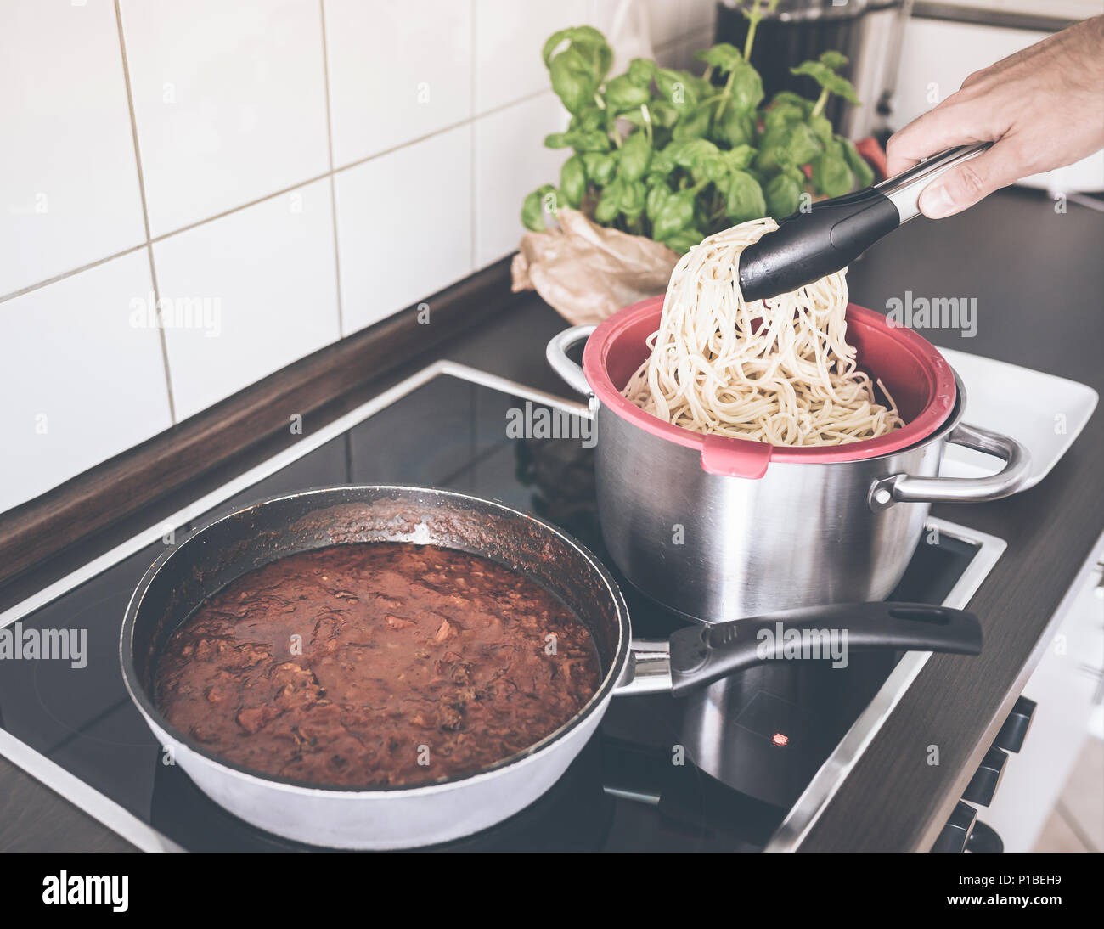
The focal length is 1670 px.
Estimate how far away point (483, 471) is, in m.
1.170
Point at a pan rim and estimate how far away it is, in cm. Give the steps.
Location: (397, 789)
Edges: (120, 661), (628, 652)
Size in the image = √((628 - 120)² + (661 - 652)²) = 508 px
Real size ≈ 25.7 cm
Depth = focal length × real size / size in the image = 1670 × 25.7 / 508 = 84.5 cm
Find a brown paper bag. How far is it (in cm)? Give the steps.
Location: (589, 268)
Edges: (512, 264), (672, 270)
Size in the image = √((672 - 512)² + (270 - 264)²) = 160 px
Real size ≈ 12.5 cm
Depth = focal length × real size / size in the image = 1670 × 12.5 / 160 = 130.5 cm
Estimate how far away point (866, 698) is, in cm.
97.4
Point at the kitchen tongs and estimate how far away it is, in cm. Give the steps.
Location: (839, 228)
Edges: (740, 288), (992, 143)
Size in the image = √((992 - 740)² + (288 - 143)²) = 291 px
Real size ≈ 17.2 cm
Depth = focal length × real size / size in the image = 1670 × 17.2 / 291 = 98.7 cm
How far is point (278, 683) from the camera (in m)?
0.910
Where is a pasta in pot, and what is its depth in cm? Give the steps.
Location: (757, 356)
Edges: (663, 312), (898, 426)
Size in the image = √((898 - 663)² + (426 - 312)²) = 261 px
Real size ≈ 16.9 cm
Depth = focal length × real size / size in the image = 1670 × 16.9 / 261 = 108.1 cm
